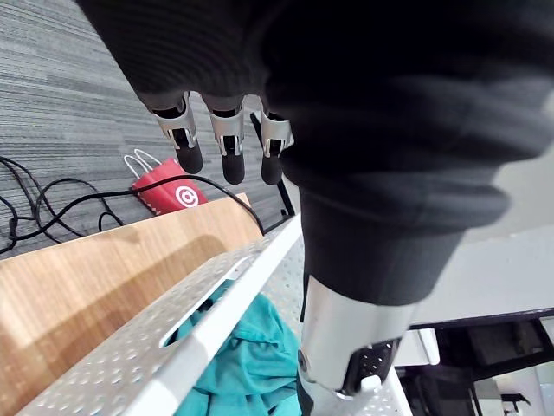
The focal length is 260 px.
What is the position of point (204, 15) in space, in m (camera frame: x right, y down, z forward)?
(-0.016, -0.041, 0.053)

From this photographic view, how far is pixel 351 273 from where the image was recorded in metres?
0.065

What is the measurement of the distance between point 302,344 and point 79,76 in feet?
3.067

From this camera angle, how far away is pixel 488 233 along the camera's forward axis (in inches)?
10.92

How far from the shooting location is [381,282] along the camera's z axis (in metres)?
0.064

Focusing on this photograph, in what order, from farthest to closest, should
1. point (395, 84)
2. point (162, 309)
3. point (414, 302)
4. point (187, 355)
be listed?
point (162, 309) > point (187, 355) > point (414, 302) > point (395, 84)

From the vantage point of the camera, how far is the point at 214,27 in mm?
56

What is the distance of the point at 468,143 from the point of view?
1.89 inches

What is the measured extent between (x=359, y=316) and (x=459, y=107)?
0.053 m

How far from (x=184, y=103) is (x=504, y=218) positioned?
1.048 feet

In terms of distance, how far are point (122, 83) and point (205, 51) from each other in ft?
3.127

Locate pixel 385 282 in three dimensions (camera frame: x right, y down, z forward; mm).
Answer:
(25, 16, 63)

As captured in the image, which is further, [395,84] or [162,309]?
[162,309]

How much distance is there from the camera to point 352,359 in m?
0.079

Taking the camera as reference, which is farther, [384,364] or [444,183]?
[384,364]

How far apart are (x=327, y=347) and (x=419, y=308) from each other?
289 mm

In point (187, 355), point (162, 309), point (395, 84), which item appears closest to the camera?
point (395, 84)

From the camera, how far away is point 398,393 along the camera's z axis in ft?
0.834

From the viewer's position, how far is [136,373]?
0.089 meters

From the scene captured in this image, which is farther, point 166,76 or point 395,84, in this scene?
point 166,76

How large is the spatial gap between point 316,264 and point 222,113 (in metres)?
0.081

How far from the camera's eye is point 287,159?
63 millimetres

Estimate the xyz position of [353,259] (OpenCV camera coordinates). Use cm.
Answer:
(1.7, 1.0, 6.3)
